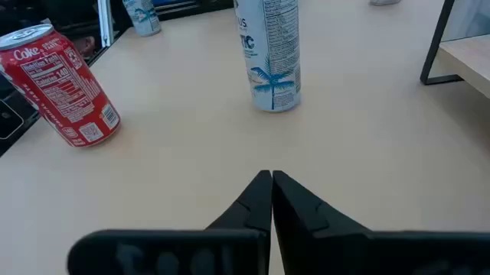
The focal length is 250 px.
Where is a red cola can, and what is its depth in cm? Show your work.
Position in the image: (65, 84)
Endpoints: (34, 106), (83, 60)
Apparent size = sqrt((83 - 34)^2 + (106 - 60)^2) = 67 px
True size: about 6.6 cm
Distance = focal length * true size / apparent size = 250 * 6.6 / 67 = 24.6 cm
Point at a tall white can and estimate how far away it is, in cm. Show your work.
Position in the image: (272, 53)
Endpoints: (244, 56), (300, 54)
Apparent size = sqrt((300 - 244)^2 + (56 - 54)^2) = 56 px
True size: about 5.5 cm
Distance = focal length * true size / apparent size = 250 * 5.5 / 56 = 24.6 cm
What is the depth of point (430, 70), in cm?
26.3
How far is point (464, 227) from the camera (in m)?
0.160
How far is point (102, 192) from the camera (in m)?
0.238
